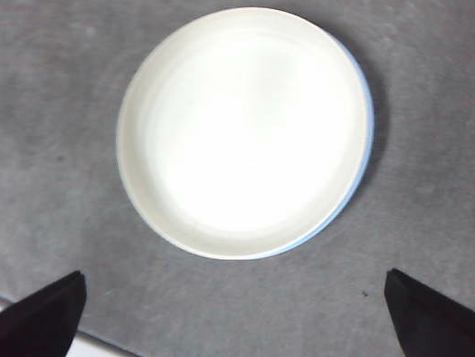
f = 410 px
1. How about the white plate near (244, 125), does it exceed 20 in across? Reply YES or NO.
NO
